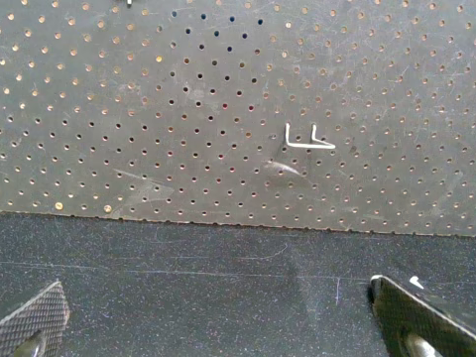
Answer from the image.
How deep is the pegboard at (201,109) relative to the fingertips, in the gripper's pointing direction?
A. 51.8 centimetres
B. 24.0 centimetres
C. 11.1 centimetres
B. 24.0 centimetres
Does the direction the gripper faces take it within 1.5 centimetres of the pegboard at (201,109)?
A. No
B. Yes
A. No
